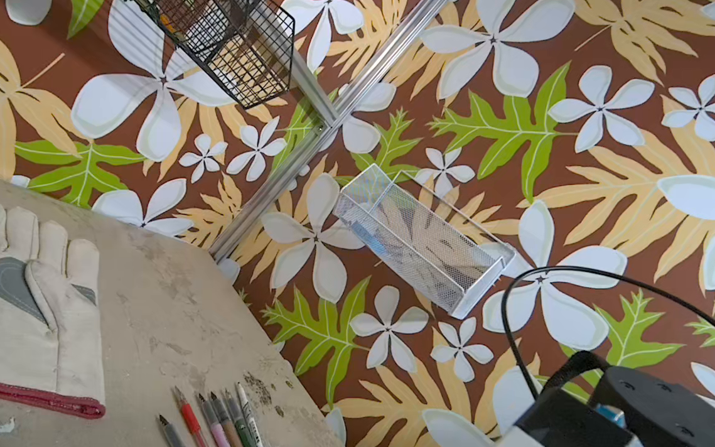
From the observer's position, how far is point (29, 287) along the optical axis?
35.9 centimetres

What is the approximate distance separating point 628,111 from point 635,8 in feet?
0.578

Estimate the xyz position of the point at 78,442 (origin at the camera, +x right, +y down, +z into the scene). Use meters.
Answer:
(-0.224, 0.164, 0.302)

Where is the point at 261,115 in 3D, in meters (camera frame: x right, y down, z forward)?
(-0.186, -0.190, 0.785)

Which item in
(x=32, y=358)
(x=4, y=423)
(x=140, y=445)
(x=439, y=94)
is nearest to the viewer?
(x=4, y=423)

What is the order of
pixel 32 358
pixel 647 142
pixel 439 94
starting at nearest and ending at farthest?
1. pixel 32 358
2. pixel 647 142
3. pixel 439 94

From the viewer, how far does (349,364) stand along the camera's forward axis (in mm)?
807

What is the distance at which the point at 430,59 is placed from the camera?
91.1cm

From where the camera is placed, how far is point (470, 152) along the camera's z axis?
2.734 feet

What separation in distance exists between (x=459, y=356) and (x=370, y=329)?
0.160 m

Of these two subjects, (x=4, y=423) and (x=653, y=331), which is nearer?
(x=4, y=423)

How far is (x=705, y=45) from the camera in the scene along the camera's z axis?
76.2 cm

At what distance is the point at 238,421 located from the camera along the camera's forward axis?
488mm

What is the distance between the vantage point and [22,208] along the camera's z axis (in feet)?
1.390

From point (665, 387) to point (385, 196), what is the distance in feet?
2.083

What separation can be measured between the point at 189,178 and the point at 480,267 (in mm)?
541

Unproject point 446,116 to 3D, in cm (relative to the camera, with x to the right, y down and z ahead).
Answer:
(16.3, -19.3, 86.7)

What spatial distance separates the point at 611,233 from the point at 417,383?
14.97 inches

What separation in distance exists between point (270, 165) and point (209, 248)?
0.228 m

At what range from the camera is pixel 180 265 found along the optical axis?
0.699 metres

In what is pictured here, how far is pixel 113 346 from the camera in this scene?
1.360 feet

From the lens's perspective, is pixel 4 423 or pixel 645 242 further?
pixel 645 242

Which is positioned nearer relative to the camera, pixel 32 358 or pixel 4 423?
pixel 4 423
